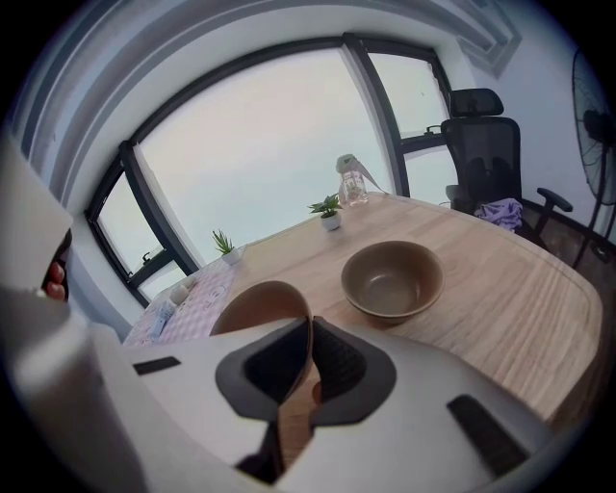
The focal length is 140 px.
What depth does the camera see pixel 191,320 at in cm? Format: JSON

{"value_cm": 29.7}

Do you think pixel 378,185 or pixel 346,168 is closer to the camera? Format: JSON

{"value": "pixel 346,168"}

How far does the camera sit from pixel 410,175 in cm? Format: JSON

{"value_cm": 92.2}

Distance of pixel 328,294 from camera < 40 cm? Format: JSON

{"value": true}

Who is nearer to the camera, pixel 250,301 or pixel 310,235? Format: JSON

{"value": "pixel 250,301"}

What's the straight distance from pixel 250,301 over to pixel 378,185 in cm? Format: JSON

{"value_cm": 109.5}

